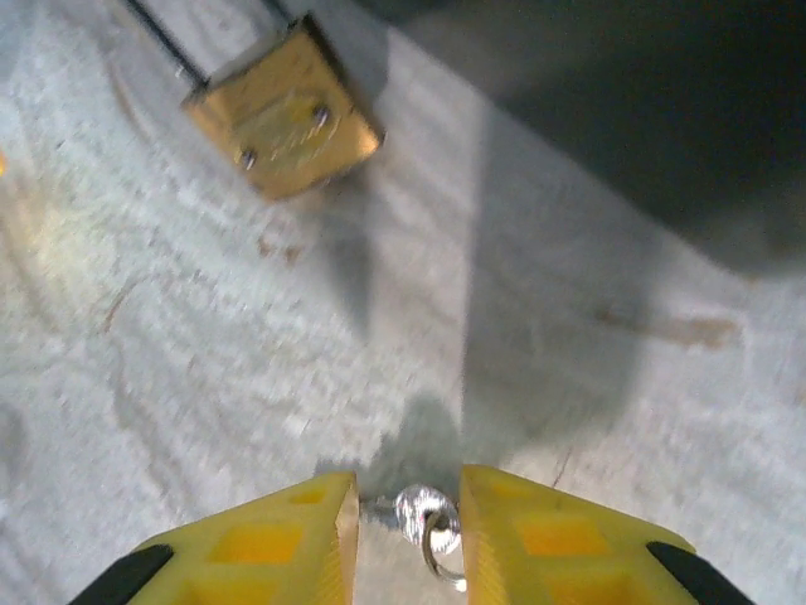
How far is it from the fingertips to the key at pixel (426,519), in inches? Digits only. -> 0.5
